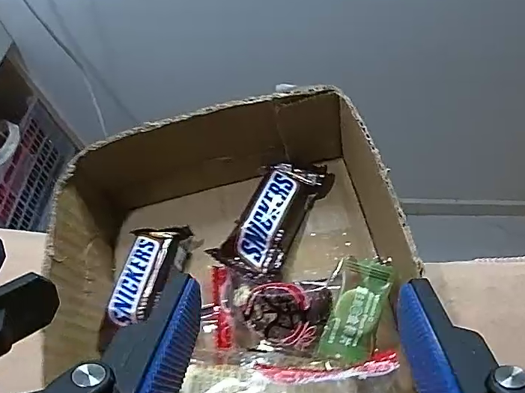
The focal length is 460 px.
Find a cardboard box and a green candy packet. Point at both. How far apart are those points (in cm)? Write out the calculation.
Cardboard box: at (189, 171), depth ≈ 27.2 cm
Green candy packet: at (356, 313), depth ≈ 19.7 cm
Difference across the image ≈ 11.0 cm
Depth difference = 27.2 − 19.7 = 7.5 cm
Straight-line distance = √(difference across the image² + depth difference²) = √(11.0² + 7.5²) = 13.3 cm
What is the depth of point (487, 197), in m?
0.911
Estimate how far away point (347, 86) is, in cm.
68.6
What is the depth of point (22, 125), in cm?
72.9
